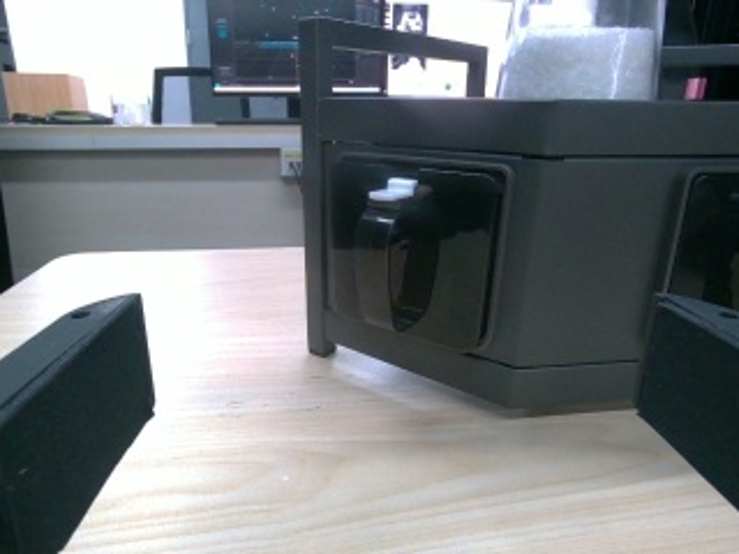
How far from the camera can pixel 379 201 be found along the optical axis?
206mm

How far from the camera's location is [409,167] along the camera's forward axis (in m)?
0.213

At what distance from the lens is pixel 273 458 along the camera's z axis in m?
0.196

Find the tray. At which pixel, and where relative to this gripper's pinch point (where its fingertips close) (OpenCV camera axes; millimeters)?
(566,231), offset (73, -25, 86)

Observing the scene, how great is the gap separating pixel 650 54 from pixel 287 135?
4.523 feet

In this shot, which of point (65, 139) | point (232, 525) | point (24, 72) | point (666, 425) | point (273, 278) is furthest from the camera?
point (24, 72)

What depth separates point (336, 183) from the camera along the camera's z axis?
0.766ft

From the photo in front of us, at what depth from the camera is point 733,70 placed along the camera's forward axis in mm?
1343

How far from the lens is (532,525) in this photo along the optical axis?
0.168m

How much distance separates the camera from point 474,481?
0.617 feet

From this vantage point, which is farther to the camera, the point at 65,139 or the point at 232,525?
the point at 65,139

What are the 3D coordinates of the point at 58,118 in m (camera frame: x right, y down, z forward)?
(-0.964, -0.491, 1.499)

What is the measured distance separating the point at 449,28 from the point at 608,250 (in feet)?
5.913

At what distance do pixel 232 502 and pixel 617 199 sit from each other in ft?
0.601

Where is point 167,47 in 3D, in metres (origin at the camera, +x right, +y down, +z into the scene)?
(-1.384, -1.573, 3.354)

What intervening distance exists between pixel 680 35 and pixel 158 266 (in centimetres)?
145.3

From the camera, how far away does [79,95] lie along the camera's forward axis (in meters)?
3.232

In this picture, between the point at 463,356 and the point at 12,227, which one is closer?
the point at 463,356
